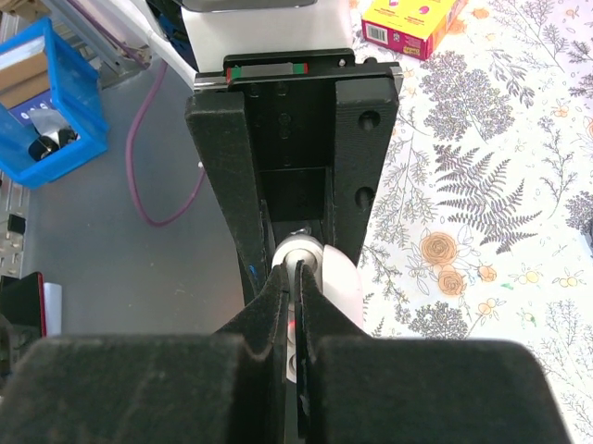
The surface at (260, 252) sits 15.5 centimeters from the camera.
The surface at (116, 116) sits 64.4 centimeters from the camera.
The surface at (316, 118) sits 14.4 centimeters from the camera.
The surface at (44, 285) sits 53.0 centimeters from the camera.
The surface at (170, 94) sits 62.4 centimeters from the camera.
